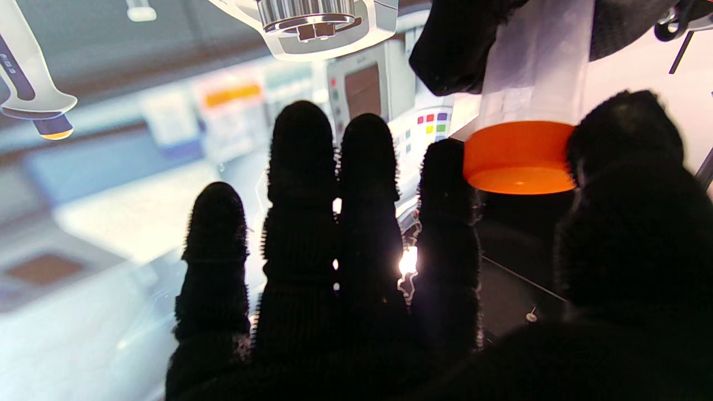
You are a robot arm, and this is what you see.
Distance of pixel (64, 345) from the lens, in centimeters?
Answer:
approx. 53.1 centimeters
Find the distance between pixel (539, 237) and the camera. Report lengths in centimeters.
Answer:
approx. 323.1 centimeters
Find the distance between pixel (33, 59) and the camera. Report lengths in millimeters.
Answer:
approx. 398 millimeters
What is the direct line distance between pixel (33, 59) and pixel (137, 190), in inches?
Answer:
approx. 8.8 inches
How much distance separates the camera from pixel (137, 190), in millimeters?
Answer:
approx. 538 millimeters
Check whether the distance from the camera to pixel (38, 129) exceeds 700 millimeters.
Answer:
no
